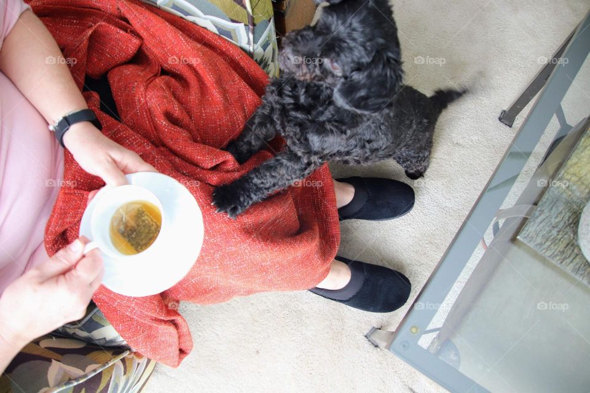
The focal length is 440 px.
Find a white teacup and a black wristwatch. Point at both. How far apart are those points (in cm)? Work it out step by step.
White teacup: pixel (107, 215), depth ≈ 49.2 cm
Black wristwatch: pixel (72, 120), depth ≈ 59.2 cm
Gap in the image plane ≈ 15.2 cm
Depth gap = 59.2 - 49.2 = 10.0 cm
Distance = √(gap in the image plane² + depth gap²) = √(15.2² + 10.0²) = 18.2 cm
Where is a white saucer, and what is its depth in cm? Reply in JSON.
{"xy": [171, 244], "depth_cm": 53.0}
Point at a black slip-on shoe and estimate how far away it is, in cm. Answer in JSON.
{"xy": [370, 288], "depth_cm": 97.4}
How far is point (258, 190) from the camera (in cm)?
71.9
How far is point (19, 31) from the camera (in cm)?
58.0
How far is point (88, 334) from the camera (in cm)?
72.4
